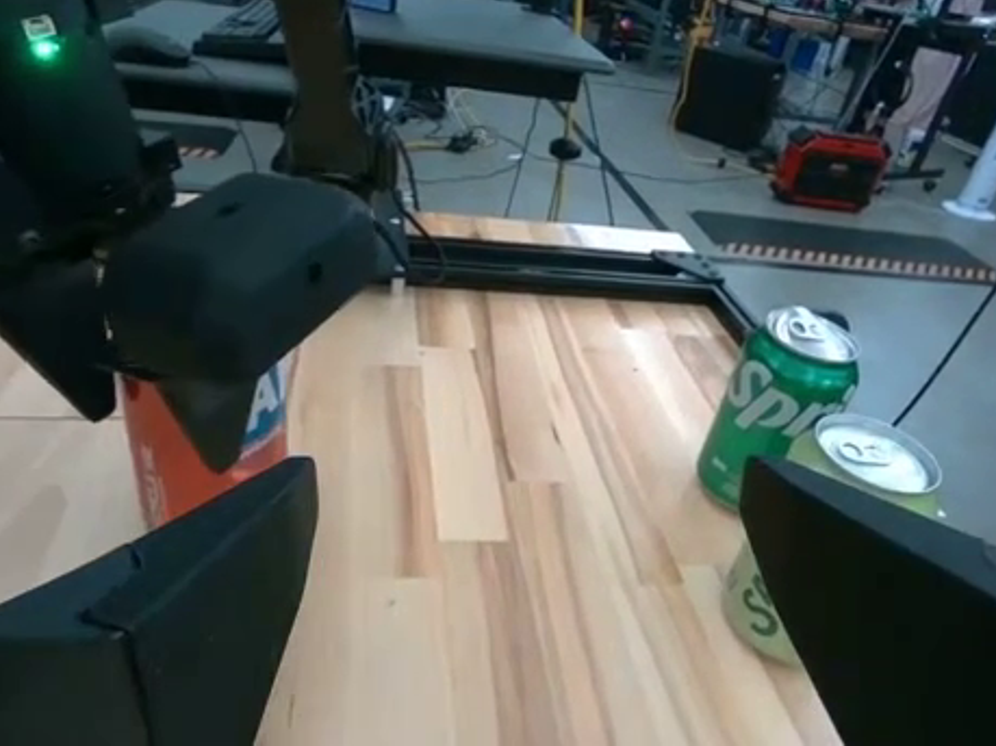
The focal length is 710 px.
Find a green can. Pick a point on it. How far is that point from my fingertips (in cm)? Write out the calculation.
Where the fingertips would meet: at (541, 479), depth: about 10.9 cm
Green can: at (771, 408), depth: about 40.3 cm
Ahead = object depth - fingertip depth = 40.3 - 10.9 = 29.4 cm
Right of the fingertips: about 16.1 cm
Down from the fingertips: about 1.0 cm
Straight-line distance = sqrt(ahead^2 + right^2 + down^2) = sqrt(29.4^2 + 16.1^2 + 1.0^2) = 33.5 cm
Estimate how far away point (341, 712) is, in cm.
30.8
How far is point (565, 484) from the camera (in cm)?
45.3
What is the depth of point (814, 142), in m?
3.514
